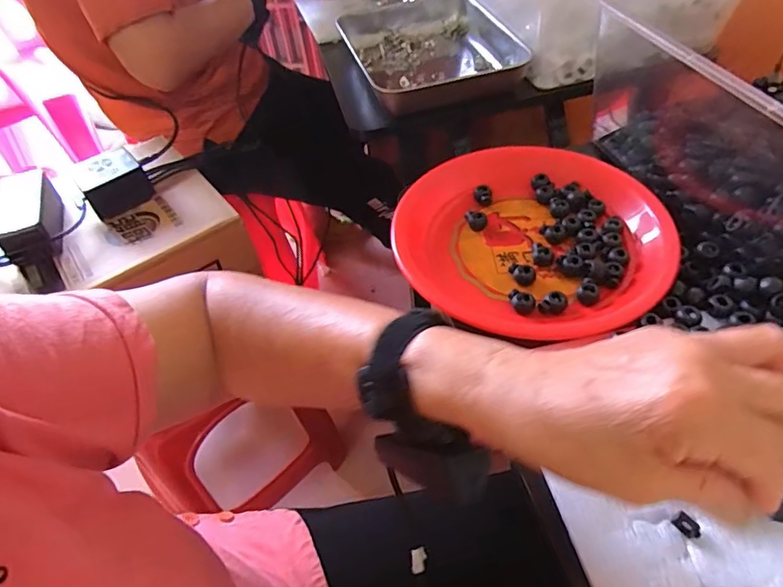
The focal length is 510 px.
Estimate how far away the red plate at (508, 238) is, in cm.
44.8
